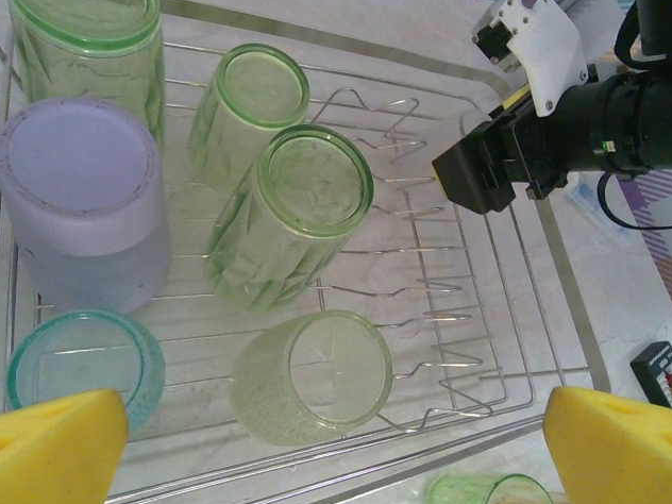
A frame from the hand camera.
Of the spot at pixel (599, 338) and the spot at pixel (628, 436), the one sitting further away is the spot at pixel (599, 338).
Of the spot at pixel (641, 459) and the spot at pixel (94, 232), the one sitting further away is the spot at pixel (94, 232).
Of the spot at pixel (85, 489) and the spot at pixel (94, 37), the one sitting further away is the spot at pixel (94, 37).
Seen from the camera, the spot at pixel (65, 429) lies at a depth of 7.3 cm.
